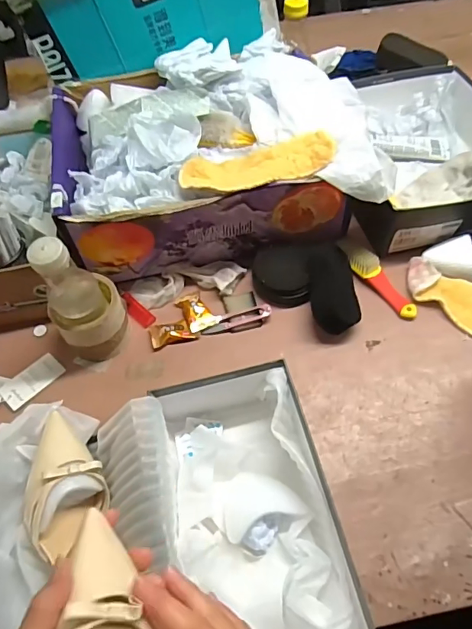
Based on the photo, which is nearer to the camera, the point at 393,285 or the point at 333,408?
the point at 333,408

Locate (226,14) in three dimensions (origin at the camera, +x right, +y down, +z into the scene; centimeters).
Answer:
(-1.5, -45.7, 72.4)

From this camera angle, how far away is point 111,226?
2.006ft

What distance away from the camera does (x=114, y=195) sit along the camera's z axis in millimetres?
613

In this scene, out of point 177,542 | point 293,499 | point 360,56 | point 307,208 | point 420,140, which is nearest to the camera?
point 177,542

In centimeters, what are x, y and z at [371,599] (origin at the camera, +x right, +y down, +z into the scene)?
(13.6, 28.5, 47.5)

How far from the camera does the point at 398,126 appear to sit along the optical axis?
826 millimetres

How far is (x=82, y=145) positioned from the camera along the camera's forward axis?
78.9 centimetres

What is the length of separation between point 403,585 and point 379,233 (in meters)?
0.445

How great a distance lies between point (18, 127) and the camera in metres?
0.761

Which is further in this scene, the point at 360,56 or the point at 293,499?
the point at 360,56

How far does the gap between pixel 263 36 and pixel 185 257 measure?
14.92 inches

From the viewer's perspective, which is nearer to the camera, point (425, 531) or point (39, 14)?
point (425, 531)

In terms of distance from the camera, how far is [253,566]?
18.40 inches

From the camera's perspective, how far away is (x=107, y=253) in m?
0.650

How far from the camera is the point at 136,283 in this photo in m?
0.707

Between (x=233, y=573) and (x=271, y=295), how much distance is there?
0.354 m

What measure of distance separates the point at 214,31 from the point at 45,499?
0.692m

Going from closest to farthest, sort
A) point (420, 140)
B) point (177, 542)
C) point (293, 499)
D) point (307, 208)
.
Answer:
point (177, 542), point (293, 499), point (307, 208), point (420, 140)

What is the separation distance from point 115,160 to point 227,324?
0.274 metres

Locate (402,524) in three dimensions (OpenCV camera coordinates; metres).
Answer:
(0.180, 0.226, 0.513)

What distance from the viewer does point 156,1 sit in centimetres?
69.4

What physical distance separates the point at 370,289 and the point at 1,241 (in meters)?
0.491
